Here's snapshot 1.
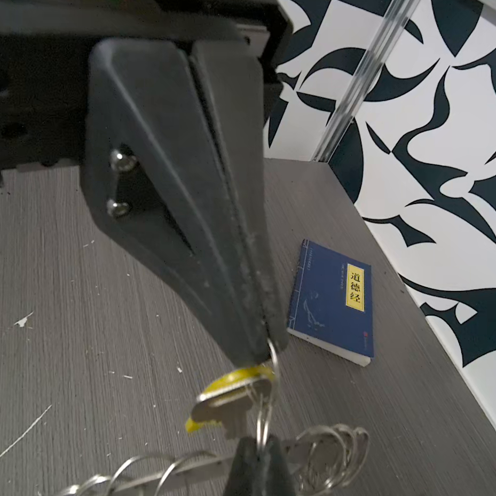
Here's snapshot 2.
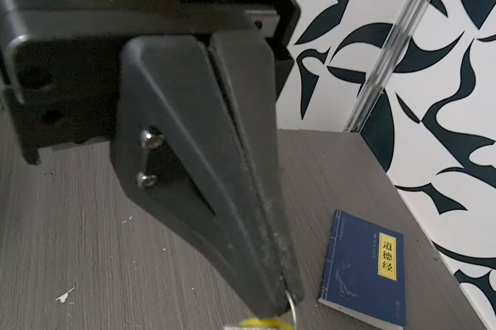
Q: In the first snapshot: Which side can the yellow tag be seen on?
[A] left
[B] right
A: B
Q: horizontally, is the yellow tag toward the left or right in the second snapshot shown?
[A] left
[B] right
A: B
